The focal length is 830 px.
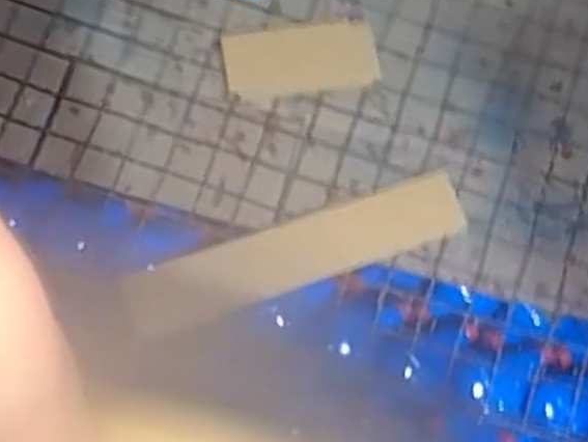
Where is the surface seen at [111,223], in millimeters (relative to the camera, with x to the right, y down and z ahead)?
(-201, 3, 912)

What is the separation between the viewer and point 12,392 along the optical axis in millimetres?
335

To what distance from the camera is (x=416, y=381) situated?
2.908ft

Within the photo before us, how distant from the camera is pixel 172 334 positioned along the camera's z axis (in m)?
0.893

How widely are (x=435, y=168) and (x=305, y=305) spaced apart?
211mm

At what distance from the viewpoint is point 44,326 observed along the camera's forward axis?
1.120ft

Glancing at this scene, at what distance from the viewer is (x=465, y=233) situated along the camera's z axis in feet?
2.983

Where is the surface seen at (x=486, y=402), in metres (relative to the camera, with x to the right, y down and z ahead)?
(0.208, 0.196, 0.885)

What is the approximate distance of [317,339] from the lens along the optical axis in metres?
0.891

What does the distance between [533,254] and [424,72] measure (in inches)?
9.43

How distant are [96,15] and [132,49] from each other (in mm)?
57

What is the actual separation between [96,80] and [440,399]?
0.519m

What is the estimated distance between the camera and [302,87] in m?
0.938

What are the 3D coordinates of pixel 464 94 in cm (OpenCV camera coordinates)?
(19.2, -14.2, 94.2)

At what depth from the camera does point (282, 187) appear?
91.4 centimetres

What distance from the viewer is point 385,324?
0.893 m

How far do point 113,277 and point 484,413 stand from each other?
42.8cm

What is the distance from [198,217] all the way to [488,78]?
14.42 inches
